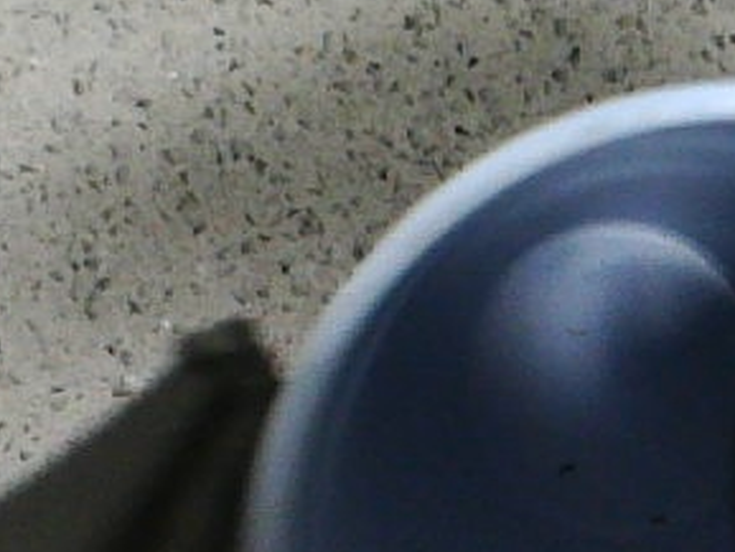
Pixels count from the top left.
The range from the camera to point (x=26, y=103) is two hundred five millimetres.
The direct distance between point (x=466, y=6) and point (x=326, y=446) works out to ninety-six millimetres.
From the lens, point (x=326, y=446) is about one hundred twenty-six millimetres away.
